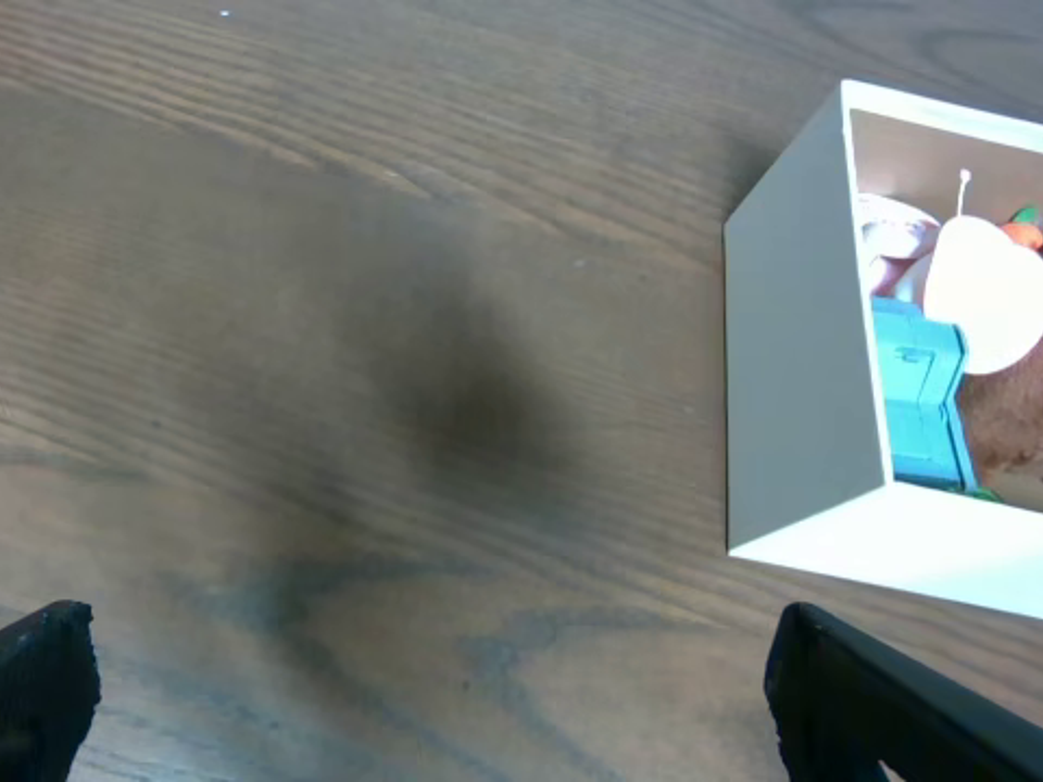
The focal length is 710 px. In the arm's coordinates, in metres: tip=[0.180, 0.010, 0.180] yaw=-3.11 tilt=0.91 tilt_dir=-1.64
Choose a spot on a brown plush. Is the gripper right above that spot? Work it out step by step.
Brown plush: at (1037, 409)
Spot straight below the gripper: (348, 696)
Offset right in the picture ~ 0.281 m
Offset up in the picture ~ 0.112 m
Picture right, in the arm's axes = (cos(yaw), sin(yaw)) = (cos(-3.11), sin(-3.11)) = (-1.000, -0.032)
Picture up, in the arm's axes = (-sin(yaw), cos(yaw)) = (0.032, -1.000)
Move = offset right * picture right + offset up * picture up = 0.281 * (-1.000, -0.032) + 0.112 * (0.032, -1.000) = (-0.277, -0.121) m
New position = tip + move = (0.180, 0.010) + (-0.277, -0.121) = (-0.097, -0.111) m
Distance to move = sqrt((-0.277)**2 + (-0.121)**2) = 0.302 m
Lined up (within 0.02 m)? 0.302 >= 0.02, so no
